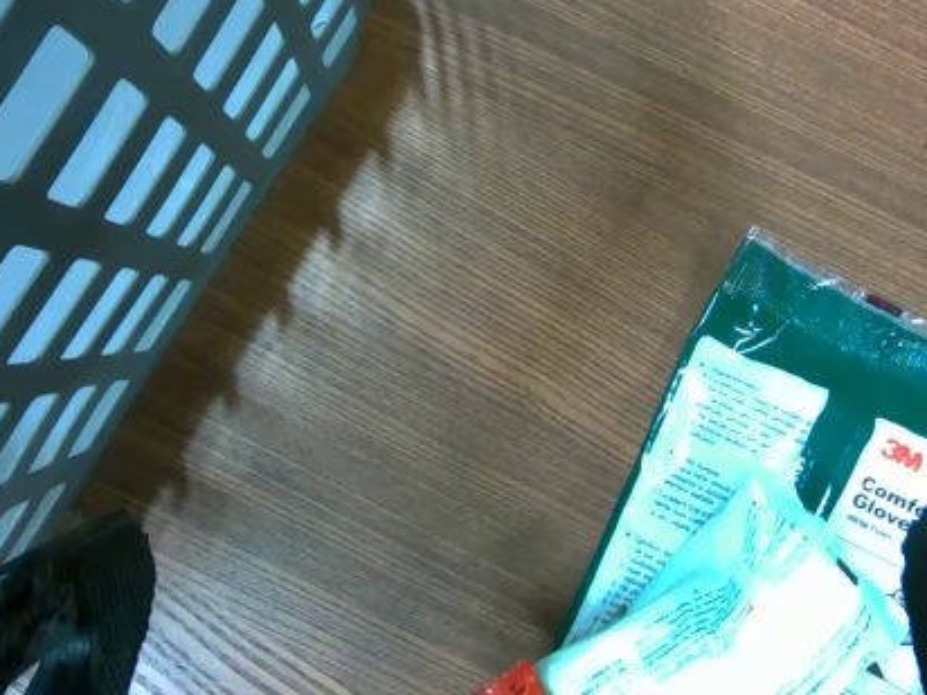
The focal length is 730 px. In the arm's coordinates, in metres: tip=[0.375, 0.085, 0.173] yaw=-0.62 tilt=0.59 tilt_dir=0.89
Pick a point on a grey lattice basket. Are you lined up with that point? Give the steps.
Grey lattice basket: pixel (84, 39)
Going straight down, the gripper lands at: (512, 447)
Gap right in the image ~ -0.074 m
Gap up in the image ~ 0.078 m
Image right, in the arm's axes = (cos(yaw), sin(yaw)) = (cos(-0.62), sin(-0.62)) = (0.814, -0.581)
Image up, in the arm's axes = (-sin(yaw), cos(yaw)) = (0.581, 0.814)
Move = gap right * image right + gap up * image up = -0.074 * (0.814, -0.581) + 0.078 * (0.581, 0.814) = (-0.015, 0.106) m
Target = tip + move = (0.375, 0.085) + (-0.015, 0.106) = (0.360, 0.191) m
Length of the move = sqrt((-0.015)**2 + 0.106**2) = 0.107 m
Lined up (within 0.02 m)? 0.107 >= 0.02, so no
